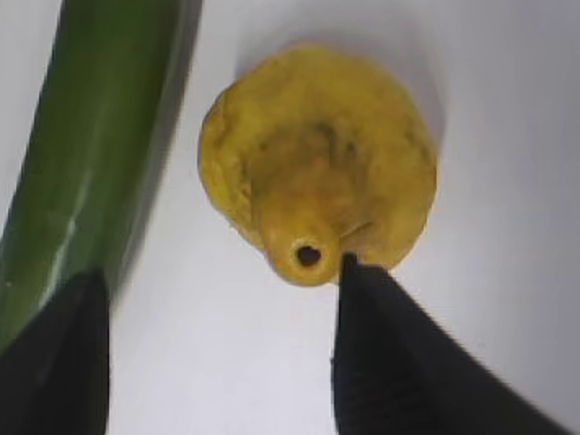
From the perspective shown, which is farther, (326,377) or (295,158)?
(326,377)

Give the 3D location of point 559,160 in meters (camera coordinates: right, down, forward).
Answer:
(0.087, -0.019, 0.268)

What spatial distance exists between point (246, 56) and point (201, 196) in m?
0.05

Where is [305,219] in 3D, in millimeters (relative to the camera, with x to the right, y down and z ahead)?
(4, 0, 193)

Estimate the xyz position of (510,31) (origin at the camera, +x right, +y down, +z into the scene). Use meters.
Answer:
(0.072, -0.061, 0.266)

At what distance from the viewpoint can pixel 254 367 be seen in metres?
0.29

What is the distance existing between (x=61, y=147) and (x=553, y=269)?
16.4cm

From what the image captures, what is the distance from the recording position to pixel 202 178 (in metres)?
0.24

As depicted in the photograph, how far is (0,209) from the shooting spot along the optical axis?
296 mm

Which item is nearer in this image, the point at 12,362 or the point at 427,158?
the point at 12,362

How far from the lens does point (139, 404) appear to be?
0.30 m

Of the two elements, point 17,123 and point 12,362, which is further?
point 17,123

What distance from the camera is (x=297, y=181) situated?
20.1cm

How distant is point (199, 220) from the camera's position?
0.29 meters

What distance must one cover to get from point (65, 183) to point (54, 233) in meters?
0.02

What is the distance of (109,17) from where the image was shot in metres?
0.25

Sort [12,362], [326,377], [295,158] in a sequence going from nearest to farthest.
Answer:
1. [12,362]
2. [295,158]
3. [326,377]

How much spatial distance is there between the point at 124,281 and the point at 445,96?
132mm

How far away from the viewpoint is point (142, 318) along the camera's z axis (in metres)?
0.29

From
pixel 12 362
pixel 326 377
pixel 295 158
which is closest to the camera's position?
pixel 12 362

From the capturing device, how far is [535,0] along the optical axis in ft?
0.87

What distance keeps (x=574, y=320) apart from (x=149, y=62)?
0.16 meters

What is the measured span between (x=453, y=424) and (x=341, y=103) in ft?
0.47
